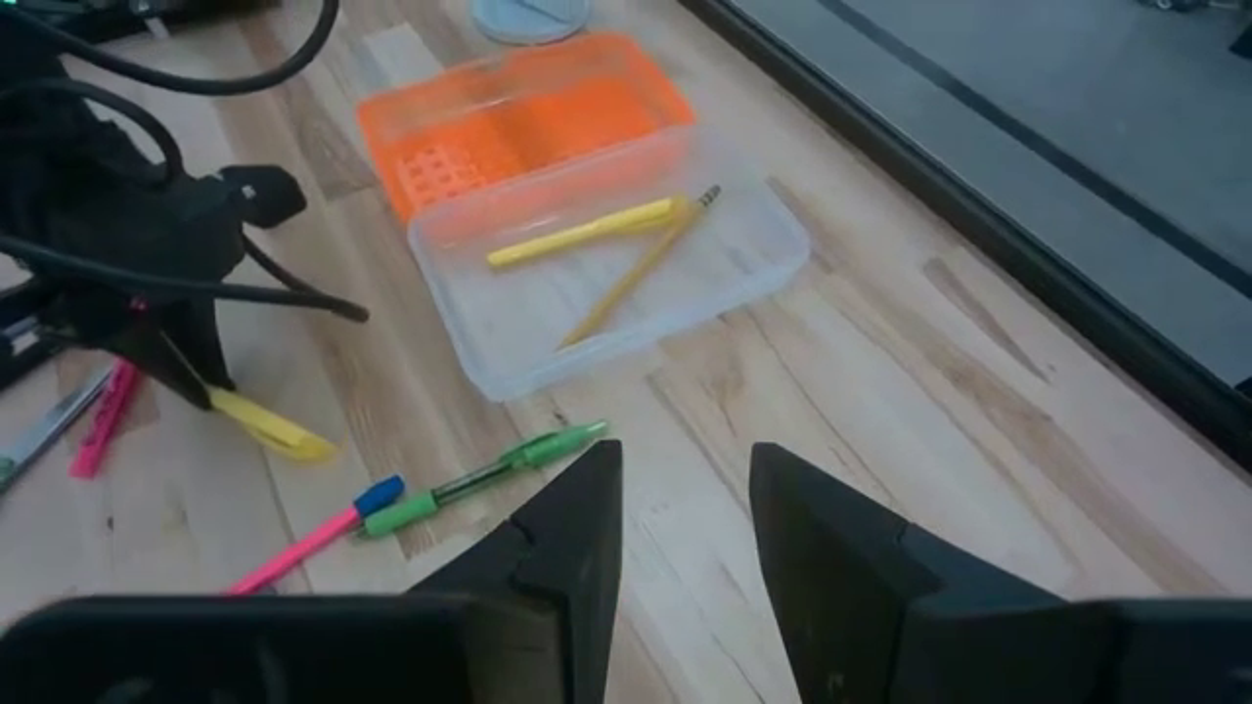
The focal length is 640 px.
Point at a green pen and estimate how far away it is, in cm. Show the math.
Pixel: (554, 446)
Opposite edges: (360, 530), (606, 422)
Span in the image = √((606 − 360)² + (530 − 422)²) = 269 px
Physical span ≈ 13.5 cm
Distance = focal length × physical span / span in the image = 640 × 13.5 / 269 = 32.1 cm
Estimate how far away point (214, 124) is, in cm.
48.4
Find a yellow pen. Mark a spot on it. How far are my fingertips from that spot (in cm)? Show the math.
Where the fingertips would meet: pixel (690, 465), depth ≈ 10.9 cm
Yellow pen: pixel (654, 214), depth ≈ 42.2 cm
Forward = object depth − fingertip depth = 42.2 − 10.9 = 31.3 cm
Right of the fingertips ≈ 0.6 cm
Down from the fingertips ≈ -11.3 cm
Straight-line distance = √(forward² + right² + down²) = √(31.3² + 0.6² + (-11.3)²) = 33.3 cm
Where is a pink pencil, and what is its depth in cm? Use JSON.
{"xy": [124, 382], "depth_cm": 35.8}
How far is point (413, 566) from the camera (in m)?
0.311
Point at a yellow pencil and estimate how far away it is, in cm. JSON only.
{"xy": [693, 212], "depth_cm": 43.1}
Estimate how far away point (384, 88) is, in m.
0.511
